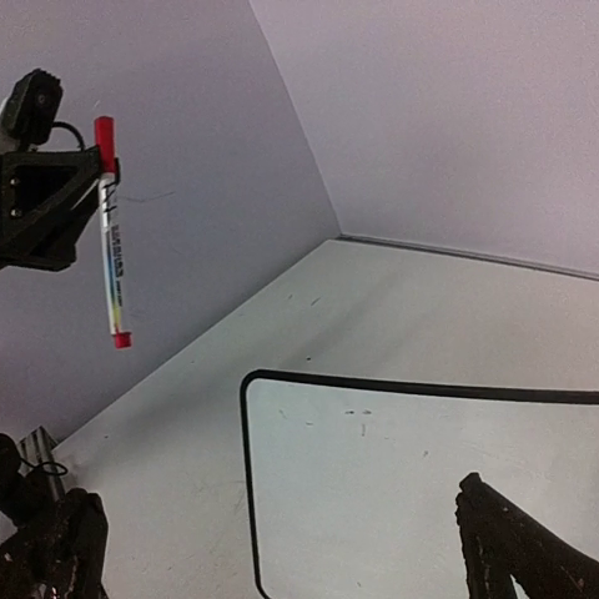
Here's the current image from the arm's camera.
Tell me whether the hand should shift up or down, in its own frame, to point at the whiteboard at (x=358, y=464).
down

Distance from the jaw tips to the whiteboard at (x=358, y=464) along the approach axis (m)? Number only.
0.115

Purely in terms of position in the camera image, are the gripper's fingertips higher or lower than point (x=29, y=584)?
higher

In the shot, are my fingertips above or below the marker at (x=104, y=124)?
below

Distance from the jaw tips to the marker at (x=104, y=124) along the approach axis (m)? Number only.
0.188

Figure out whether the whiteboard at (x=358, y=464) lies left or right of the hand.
right

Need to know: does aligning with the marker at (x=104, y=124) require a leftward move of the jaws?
yes

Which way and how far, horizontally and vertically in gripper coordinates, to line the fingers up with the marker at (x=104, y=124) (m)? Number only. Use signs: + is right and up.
[-0.104, 0.081]

